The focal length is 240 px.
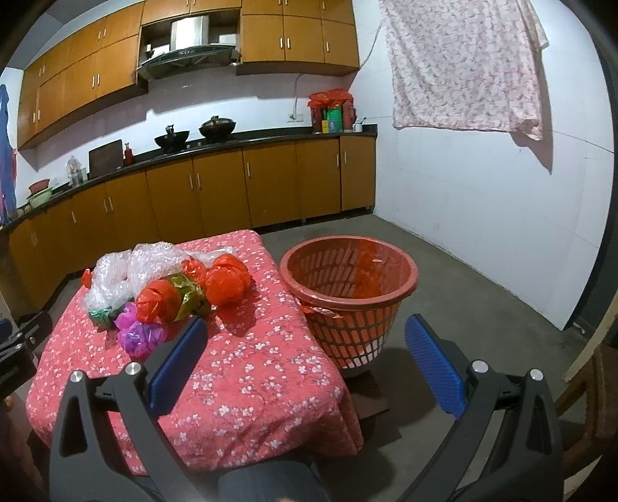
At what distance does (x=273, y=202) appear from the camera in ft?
6.00

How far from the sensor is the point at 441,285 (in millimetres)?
1136

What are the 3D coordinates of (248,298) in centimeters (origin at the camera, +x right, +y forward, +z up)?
(-9.7, 38.1, -7.7)

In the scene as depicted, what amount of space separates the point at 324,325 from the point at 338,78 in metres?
2.58

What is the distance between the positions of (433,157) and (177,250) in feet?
5.21

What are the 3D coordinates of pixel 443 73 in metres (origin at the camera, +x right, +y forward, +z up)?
(0.848, 0.983, 1.115)

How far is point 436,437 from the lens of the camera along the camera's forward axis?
45.5 centimetres

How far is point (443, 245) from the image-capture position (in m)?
1.47

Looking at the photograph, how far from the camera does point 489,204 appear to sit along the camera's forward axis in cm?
103.7

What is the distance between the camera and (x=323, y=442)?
235 mm

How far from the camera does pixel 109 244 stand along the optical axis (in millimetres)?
1430

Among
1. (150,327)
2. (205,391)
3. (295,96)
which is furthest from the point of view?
(295,96)

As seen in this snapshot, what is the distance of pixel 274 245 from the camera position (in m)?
1.71

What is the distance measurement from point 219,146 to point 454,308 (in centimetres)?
177.4

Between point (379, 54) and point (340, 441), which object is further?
point (379, 54)

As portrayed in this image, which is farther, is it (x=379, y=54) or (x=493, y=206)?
(x=379, y=54)

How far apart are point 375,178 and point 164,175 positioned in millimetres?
1769
